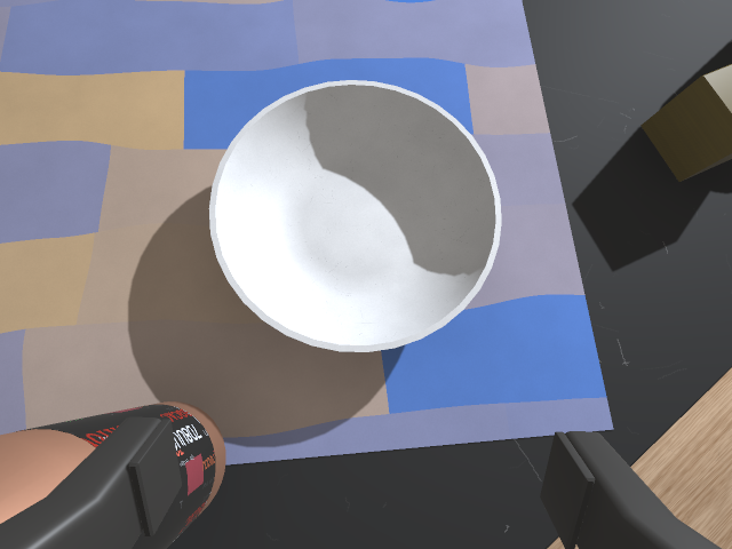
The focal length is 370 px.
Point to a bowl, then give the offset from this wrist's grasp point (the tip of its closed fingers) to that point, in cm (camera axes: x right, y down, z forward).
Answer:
[355,216], offset (-0.5, -8.0, 11.7)

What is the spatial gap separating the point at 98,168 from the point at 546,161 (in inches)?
10.52

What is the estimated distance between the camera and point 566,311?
209mm

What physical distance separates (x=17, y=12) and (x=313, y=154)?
21.7 cm

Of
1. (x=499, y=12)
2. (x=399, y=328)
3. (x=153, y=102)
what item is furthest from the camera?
(x=499, y=12)

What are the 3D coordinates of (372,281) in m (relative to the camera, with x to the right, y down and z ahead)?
(0.003, 0.004, 0.204)

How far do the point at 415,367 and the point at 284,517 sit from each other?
9.6 cm

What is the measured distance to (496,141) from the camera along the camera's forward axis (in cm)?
23.3

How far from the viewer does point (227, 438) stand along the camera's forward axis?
18.5 centimetres

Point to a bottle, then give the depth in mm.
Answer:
(71, 442), 102 mm

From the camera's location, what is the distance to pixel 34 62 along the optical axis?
0.230 m

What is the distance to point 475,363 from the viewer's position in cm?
20.0

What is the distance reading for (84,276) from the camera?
20.1cm

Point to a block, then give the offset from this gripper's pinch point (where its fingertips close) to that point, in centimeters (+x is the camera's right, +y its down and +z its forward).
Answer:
(695, 126), offset (18.9, -13.1, 11.7)

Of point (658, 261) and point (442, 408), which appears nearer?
point (442, 408)

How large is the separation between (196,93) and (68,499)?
0.749 feet

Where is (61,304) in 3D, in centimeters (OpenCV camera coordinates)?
(-16.1, 1.6, 19.6)

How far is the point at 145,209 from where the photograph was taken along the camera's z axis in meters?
0.211

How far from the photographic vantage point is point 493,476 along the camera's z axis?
0.616 ft

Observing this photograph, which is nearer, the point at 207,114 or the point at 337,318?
the point at 337,318
